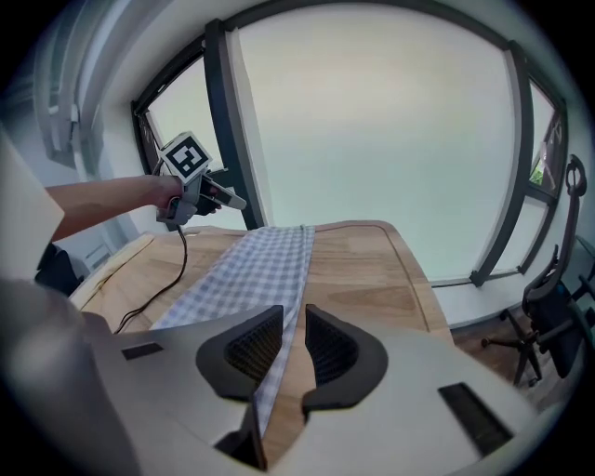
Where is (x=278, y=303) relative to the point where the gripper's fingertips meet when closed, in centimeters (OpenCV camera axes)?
(-1.5, 4.4, 8.4)

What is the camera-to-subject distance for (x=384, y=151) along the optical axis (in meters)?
0.506

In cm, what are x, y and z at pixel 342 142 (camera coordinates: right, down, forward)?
(21.5, -41.2, 53.7)

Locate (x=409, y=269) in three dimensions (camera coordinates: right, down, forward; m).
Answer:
(0.200, 0.057, 0.200)

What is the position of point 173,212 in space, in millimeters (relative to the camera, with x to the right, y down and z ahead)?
(-227, -44, 216)

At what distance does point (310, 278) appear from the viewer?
0.228 metres

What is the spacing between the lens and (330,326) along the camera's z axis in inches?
2.97

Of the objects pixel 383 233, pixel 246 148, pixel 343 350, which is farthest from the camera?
pixel 246 148

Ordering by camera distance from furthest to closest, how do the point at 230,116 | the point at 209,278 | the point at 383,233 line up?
1. the point at 230,116
2. the point at 383,233
3. the point at 209,278

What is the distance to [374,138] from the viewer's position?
0.493 meters

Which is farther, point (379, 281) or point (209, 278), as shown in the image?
point (209, 278)

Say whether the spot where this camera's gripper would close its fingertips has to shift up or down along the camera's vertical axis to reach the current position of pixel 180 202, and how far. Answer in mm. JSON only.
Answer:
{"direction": "up", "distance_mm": 115}

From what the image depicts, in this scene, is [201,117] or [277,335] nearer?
[277,335]

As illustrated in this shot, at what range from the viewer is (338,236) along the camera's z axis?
0.319 meters

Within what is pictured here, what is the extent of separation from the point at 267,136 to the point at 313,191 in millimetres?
361

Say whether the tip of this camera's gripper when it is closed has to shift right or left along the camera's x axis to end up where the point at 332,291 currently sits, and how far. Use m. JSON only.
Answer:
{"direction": "right", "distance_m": 0.064}

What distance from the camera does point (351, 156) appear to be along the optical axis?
1.834ft

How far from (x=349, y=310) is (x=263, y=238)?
0.857 feet

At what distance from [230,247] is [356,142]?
2.121 ft

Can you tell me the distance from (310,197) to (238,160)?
1.292 feet

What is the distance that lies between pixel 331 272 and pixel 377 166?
59.1cm

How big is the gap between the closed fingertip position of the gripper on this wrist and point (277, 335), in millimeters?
26

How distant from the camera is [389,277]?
198mm

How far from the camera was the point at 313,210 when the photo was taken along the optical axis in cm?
74.5

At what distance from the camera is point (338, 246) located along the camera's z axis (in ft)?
0.943

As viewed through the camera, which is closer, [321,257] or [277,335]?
[277,335]

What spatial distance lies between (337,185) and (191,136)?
61.5 cm
